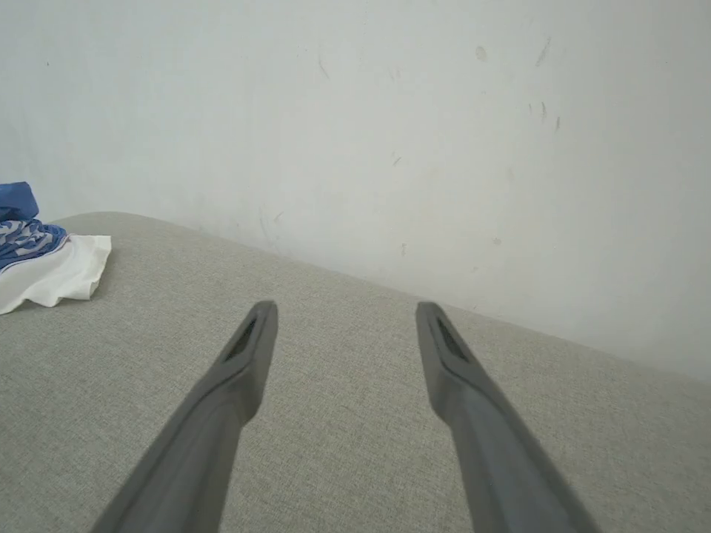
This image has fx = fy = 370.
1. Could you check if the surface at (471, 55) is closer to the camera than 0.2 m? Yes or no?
no
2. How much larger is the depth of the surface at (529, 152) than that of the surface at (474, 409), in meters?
0.349 m
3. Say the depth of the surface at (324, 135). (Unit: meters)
0.522 m
